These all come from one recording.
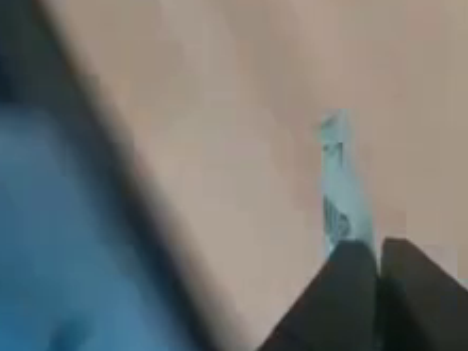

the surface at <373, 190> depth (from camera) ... 28.1 cm
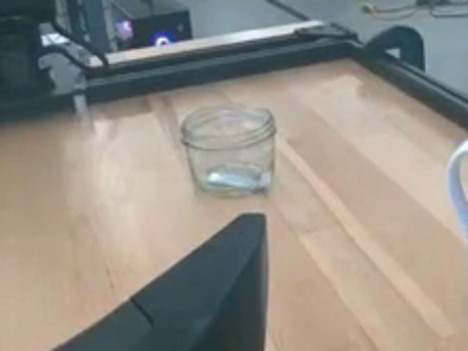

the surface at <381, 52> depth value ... 76.3 cm
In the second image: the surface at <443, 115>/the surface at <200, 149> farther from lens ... the surface at <443, 115>
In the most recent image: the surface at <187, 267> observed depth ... 9.1 cm
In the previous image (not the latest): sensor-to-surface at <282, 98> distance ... 28.2 cm
